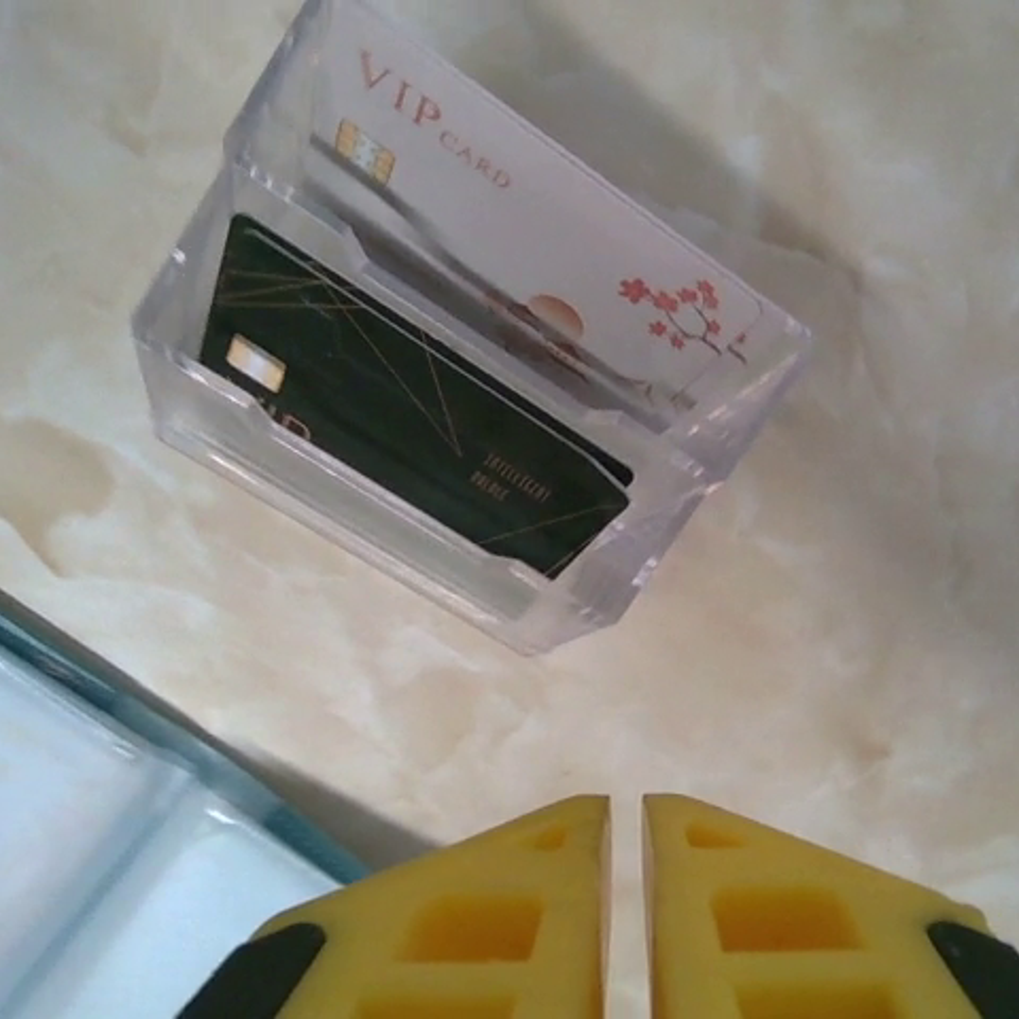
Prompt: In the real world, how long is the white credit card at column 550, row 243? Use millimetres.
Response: 92 mm

